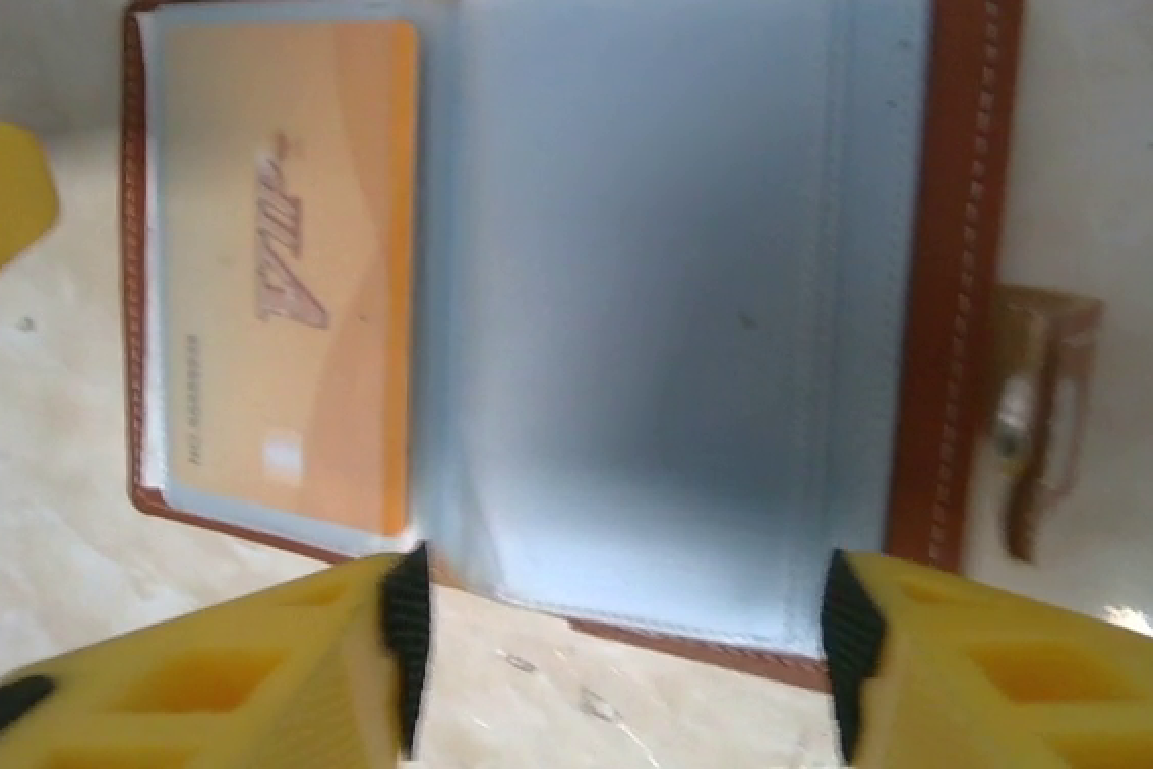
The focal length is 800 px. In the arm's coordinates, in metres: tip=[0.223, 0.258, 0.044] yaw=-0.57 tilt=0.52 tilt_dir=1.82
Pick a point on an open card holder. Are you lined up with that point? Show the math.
Open card holder: at (956, 261)
Where the gripper would land: (693, 511)
Error right in the picture ≈ 0.034 m
Error up in the picture ≈ 0.037 m
Picture right, in the arm's axes = (cos(yaw), sin(yaw)) = (cos(-0.57), sin(-0.57)) = (0.842, -0.540)
Picture up, in the arm's axes = (-sin(yaw), cos(yaw)) = (0.540, 0.842)
Move = error right × picture right + error up × picture up = 0.034 × (0.842, -0.540) + 0.037 × (0.540, 0.842) = (0.049, 0.013) m
New position = tip + move = (0.223, 0.258) + (0.049, 0.013) = (0.272, 0.271) m
Length of the move = √(0.049² + 0.013²) = 0.051 m
Lined up (within 0.02 m)? 0.051 ≥ 0.02, so no
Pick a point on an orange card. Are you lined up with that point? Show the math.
Orange card: at (283, 281)
Where the gripper would land: (693, 511)
Error right in the picture ≈ -0.073 m
Error up in the picture ≈ 0.033 m
Picture right, in the arm's axes = (cos(yaw), sin(yaw)) = (cos(-0.57), sin(-0.57)) = (0.842, -0.540)
Picture up, in the arm's axes = (-sin(yaw), cos(yaw)) = (0.540, 0.842)
Move = error right × picture right + error up × picture up = -0.073 × (0.842, -0.540) + 0.033 × (0.540, 0.842) = (-0.044, 0.067) m
New position = tip + move = (0.223, 0.258) + (-0.044, 0.067) = (0.179, 0.325) m
Length of the move = √((-0.044)² + 0.067²) = 0.080 m
Lined up (within 0.02 m)? 0.080 ≥ 0.02, so no
